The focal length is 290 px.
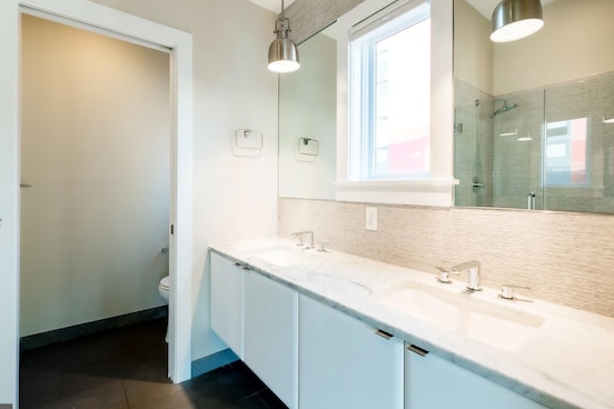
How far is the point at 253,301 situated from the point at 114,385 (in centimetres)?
109

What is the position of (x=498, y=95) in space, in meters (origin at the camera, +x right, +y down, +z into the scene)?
(0.76, -0.44, 1.18)

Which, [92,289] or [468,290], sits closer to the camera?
[468,290]

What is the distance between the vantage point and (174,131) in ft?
5.63

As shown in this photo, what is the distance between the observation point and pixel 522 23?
41.9 inches

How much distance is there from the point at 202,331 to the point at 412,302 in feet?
4.44

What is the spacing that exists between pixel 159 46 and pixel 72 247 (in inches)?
66.7

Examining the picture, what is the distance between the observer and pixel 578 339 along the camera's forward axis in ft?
2.71

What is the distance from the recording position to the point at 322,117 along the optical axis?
1.96 metres

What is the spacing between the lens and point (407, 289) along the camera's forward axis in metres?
1.26

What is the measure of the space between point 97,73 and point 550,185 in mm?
2982

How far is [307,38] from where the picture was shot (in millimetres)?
2005

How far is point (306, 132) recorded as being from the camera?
2069 millimetres

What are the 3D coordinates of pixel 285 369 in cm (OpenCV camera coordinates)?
(-10, 71, 127)

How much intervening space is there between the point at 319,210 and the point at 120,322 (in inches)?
78.6

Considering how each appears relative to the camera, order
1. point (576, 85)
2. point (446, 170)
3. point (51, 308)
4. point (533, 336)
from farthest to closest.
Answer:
point (51, 308) → point (446, 170) → point (576, 85) → point (533, 336)

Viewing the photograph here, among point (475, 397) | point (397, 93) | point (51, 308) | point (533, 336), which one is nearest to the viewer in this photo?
point (475, 397)

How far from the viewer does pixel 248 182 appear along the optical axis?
206 cm

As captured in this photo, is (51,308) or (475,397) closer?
(475,397)

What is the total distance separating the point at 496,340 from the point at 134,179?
2.68m

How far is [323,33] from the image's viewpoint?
1.89 m

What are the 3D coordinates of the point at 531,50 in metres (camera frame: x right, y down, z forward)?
(0.82, -0.57, 1.09)

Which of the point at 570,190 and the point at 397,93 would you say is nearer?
the point at 570,190
